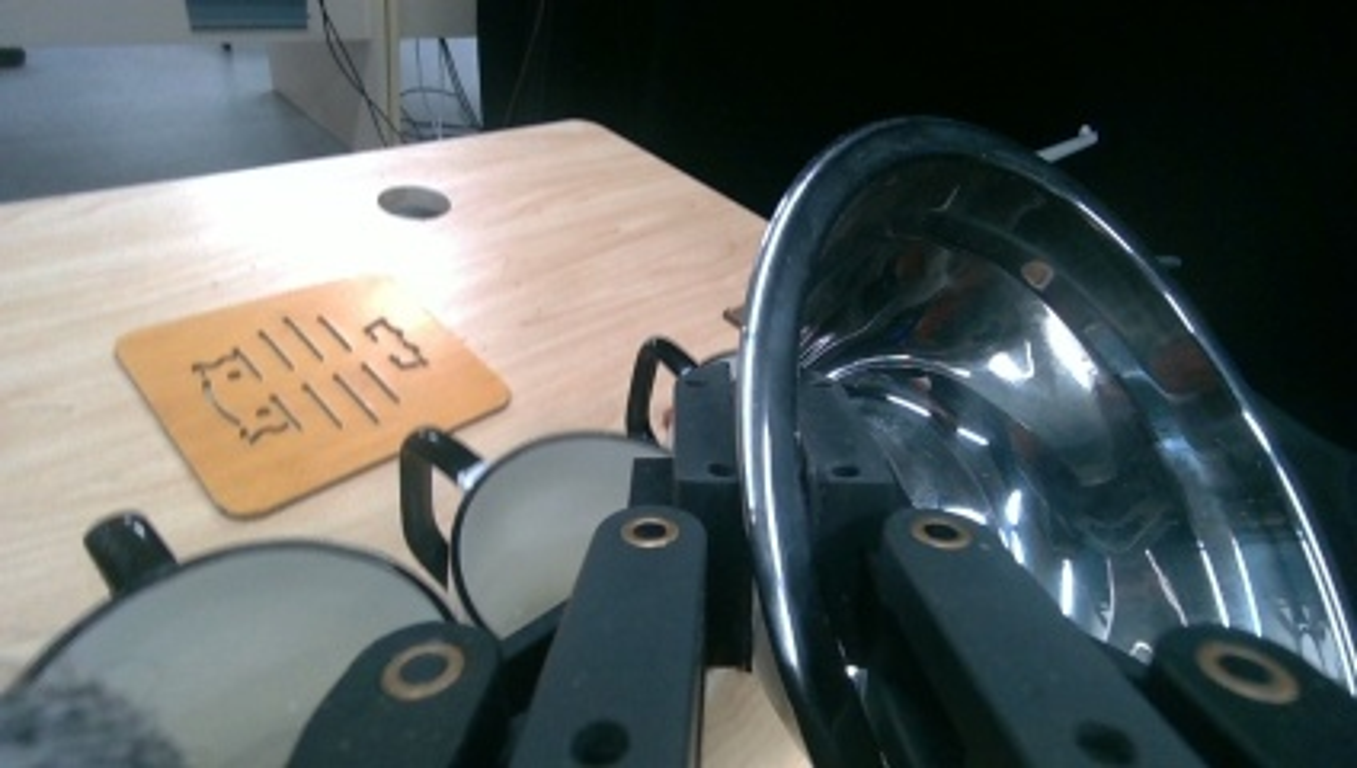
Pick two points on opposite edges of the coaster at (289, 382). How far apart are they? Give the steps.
Actual size ≈ 14.0 cm
Opposite edges: (170, 435), (433, 318)
Apparent size = √((433 - 170)² + (435 - 318)²) = 288 px
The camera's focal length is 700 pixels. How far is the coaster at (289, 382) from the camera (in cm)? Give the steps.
Depth = focal length × actual size / apparent size = 700 × 14.0 / 288 = 34.0 cm
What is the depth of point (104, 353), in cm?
32.9
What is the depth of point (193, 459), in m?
0.29
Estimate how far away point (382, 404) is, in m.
0.34
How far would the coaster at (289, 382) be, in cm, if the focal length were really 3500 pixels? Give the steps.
Depth = focal length × actual size / apparent size = 3500 × 14.0 / 288 = 170.1 cm
